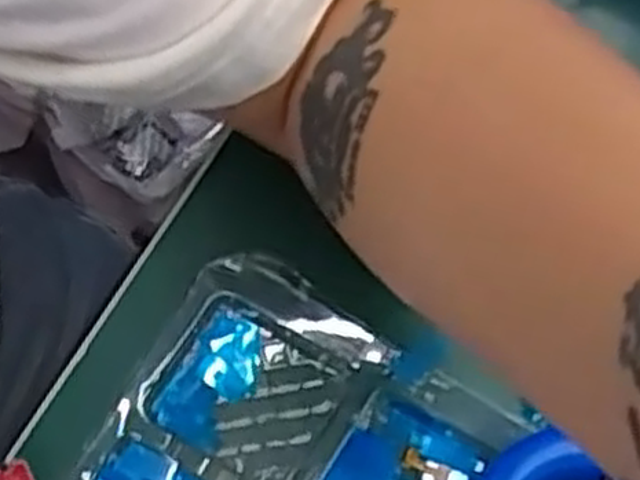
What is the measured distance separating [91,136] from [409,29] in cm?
68.1

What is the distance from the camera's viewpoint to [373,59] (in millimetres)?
225

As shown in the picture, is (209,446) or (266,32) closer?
(266,32)

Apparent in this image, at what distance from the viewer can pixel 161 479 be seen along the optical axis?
0.954ft

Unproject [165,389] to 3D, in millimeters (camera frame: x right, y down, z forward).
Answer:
(-45, 44, 296)

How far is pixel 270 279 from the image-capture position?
300 millimetres

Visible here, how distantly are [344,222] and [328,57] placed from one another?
0.038 meters

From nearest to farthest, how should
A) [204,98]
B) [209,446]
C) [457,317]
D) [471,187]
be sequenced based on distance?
[471,187] → [457,317] → [204,98] → [209,446]

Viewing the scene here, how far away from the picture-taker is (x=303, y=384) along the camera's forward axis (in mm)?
306

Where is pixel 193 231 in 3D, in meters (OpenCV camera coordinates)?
(-0.041, -0.003, 0.329)

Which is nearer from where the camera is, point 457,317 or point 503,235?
point 503,235

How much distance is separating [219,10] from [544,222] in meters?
0.088

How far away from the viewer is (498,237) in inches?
7.16

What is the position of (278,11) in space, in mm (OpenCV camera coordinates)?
(-9, -50, 227)

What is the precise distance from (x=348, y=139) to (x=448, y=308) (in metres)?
0.042

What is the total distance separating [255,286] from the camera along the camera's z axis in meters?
0.298

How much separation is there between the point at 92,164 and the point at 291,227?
57.7 centimetres

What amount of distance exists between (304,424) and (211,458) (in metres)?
0.030

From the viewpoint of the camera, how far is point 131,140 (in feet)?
2.849

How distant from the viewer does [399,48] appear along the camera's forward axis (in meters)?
0.220

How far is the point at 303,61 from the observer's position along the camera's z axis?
24.2 cm

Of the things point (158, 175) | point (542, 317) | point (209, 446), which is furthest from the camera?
point (158, 175)

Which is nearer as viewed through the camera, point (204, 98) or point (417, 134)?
point (417, 134)
